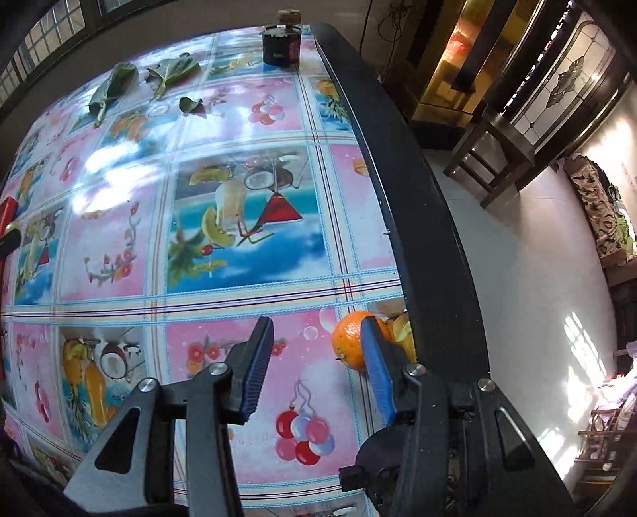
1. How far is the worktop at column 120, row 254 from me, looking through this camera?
16.2cm.
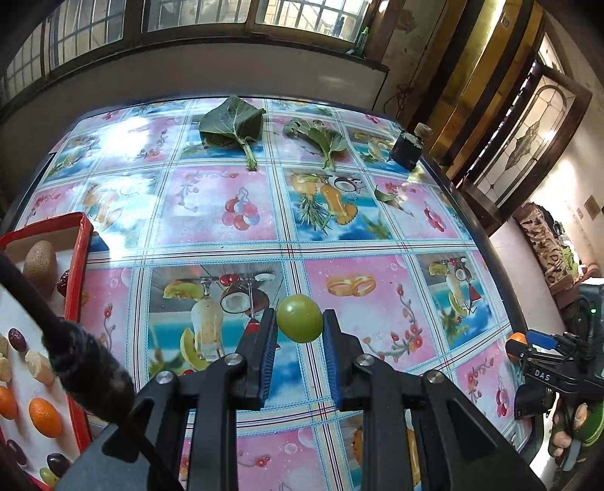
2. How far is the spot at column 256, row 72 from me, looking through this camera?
86.2cm.
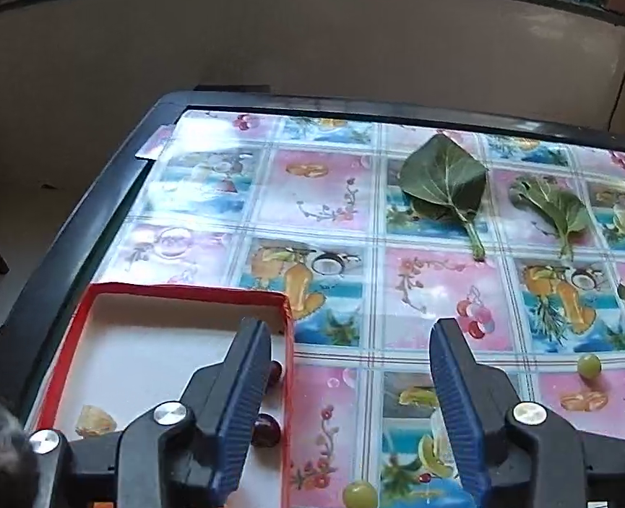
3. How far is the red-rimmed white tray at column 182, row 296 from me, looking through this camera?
40.5cm.
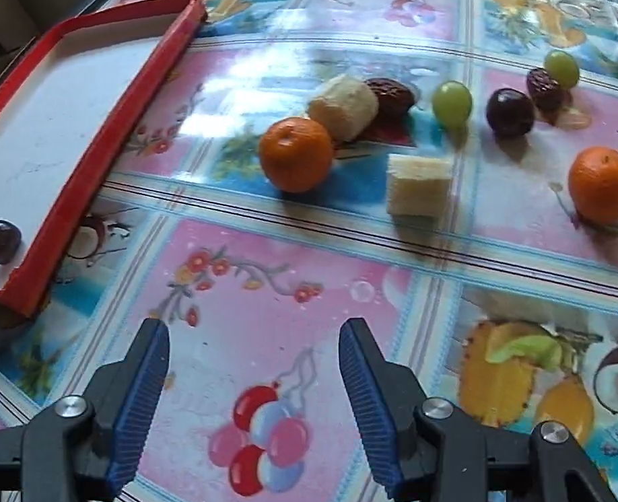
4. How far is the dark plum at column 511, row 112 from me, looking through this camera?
18.9cm.
